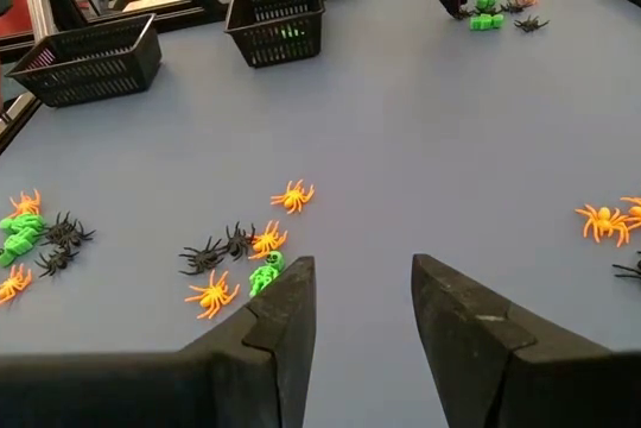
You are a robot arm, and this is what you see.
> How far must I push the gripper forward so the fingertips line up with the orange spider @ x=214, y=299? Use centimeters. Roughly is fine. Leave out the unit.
12
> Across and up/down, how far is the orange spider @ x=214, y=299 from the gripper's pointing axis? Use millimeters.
left: 82, down: 82
